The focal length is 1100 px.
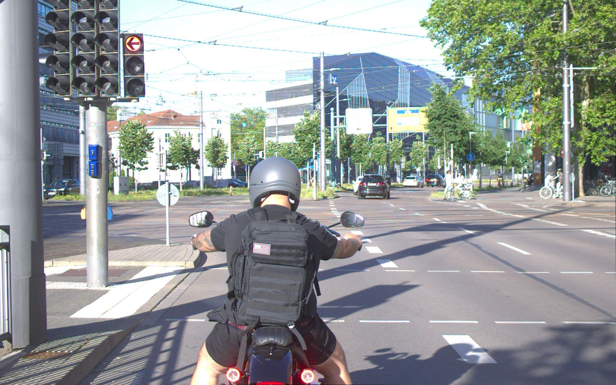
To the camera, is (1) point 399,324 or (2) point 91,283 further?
(2) point 91,283

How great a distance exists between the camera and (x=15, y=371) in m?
7.94

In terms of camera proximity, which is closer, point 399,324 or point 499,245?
point 399,324

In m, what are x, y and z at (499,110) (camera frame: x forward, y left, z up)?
(67.98, -11.98, 4.82)

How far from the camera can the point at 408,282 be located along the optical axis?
15.5 meters

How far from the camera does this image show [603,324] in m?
11.4

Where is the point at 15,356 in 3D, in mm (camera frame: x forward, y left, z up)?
(8376, 2212, -1272)

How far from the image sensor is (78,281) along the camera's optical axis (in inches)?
582

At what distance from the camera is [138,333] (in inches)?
406

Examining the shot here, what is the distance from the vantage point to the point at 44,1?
8788 mm

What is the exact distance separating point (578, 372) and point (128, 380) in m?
3.45

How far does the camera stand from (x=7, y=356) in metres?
8.32

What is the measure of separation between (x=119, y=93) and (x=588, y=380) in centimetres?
767

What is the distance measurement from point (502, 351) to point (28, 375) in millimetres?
4086

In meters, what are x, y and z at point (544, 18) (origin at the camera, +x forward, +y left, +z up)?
(61.58, -13.38, 9.47)

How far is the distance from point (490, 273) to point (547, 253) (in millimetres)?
4200

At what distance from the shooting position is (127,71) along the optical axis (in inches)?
538

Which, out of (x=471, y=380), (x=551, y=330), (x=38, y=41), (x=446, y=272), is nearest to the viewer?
(x=471, y=380)

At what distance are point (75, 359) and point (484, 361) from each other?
10.8 ft

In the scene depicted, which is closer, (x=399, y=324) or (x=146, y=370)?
(x=146, y=370)

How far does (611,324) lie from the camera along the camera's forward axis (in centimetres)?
1133

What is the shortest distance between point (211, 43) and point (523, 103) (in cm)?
4105

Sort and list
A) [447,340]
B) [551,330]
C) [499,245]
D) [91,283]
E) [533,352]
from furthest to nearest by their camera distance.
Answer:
[499,245] → [91,283] → [551,330] → [447,340] → [533,352]
